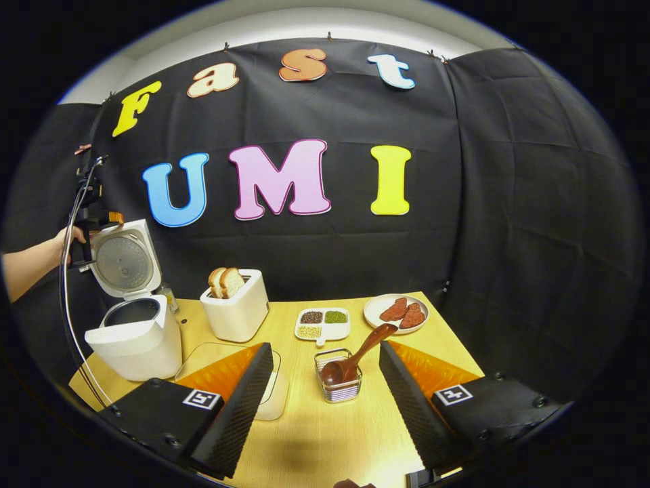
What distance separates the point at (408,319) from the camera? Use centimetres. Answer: 55.9 cm.
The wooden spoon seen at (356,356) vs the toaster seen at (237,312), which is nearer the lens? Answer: The wooden spoon.
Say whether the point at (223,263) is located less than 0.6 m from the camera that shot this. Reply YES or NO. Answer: NO.
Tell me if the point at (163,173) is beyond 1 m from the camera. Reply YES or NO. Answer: NO.
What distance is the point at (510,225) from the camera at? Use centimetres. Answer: 61.3 cm.
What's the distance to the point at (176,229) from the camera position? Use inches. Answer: 28.6 in.
